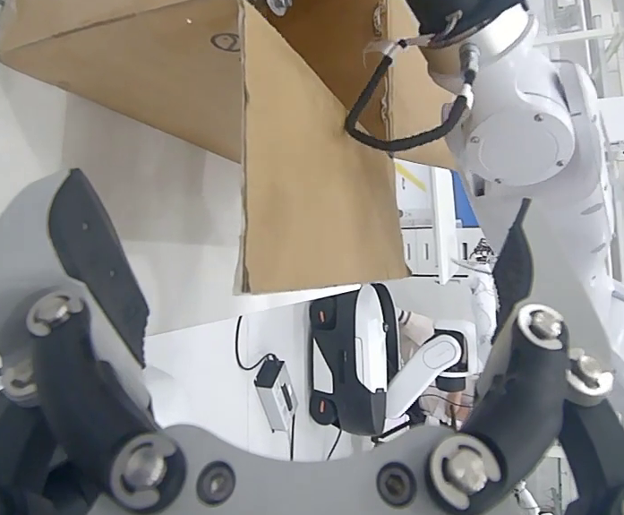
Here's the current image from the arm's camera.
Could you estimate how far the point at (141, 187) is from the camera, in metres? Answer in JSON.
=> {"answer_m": 0.327}
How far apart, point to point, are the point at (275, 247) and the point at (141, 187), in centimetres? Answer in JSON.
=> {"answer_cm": 20.2}
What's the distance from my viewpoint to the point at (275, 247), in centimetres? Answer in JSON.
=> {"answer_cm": 17.2}
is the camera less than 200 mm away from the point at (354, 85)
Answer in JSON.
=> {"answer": false}
